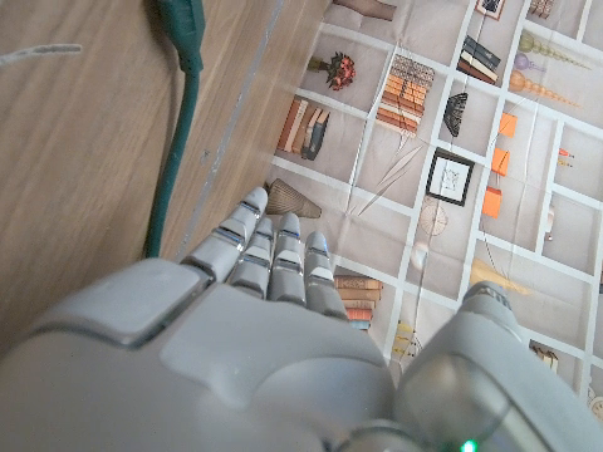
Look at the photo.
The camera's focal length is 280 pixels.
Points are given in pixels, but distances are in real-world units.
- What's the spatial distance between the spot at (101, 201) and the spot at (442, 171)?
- Approximately 0.651 m
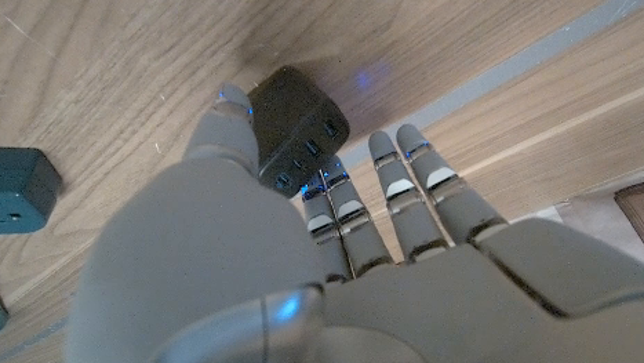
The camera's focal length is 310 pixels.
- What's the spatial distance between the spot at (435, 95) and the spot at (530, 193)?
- Approximately 0.230 m
